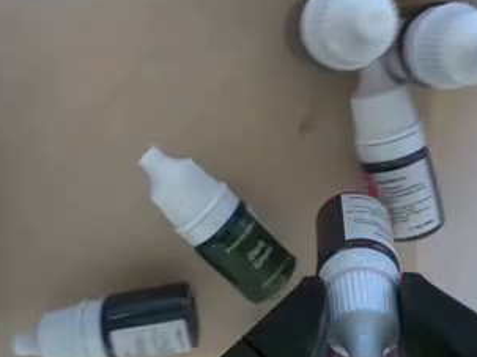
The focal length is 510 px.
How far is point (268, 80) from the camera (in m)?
0.136
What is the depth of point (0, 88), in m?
0.126
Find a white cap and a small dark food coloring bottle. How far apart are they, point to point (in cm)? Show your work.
White cap: pixel (350, 8), depth ~ 9.6 cm
Small dark food coloring bottle: pixel (133, 326), depth ~ 13.2 cm
Gap in the image plane ~ 8.6 cm
Depth gap = 13.2 - 9.6 = 3.6 cm
Straight-line distance = sqrt(gap in the image plane**2 + depth gap**2) = sqrt(8.6**2 + 3.6**2) = 9.3 cm
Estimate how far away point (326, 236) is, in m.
0.115
